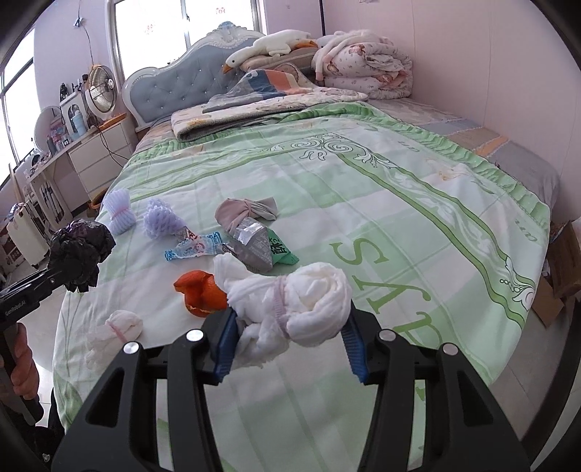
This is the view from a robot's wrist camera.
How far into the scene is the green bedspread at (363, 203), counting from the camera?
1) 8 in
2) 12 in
2)
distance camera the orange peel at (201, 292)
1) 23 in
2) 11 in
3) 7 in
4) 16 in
3)
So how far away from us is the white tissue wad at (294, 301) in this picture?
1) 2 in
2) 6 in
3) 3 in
3)
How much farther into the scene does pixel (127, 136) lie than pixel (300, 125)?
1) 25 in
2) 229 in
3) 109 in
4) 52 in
1)
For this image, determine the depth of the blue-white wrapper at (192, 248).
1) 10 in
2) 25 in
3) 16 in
1)
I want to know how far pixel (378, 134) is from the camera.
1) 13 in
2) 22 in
2)
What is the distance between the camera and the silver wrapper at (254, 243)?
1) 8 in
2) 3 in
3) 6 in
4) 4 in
1)
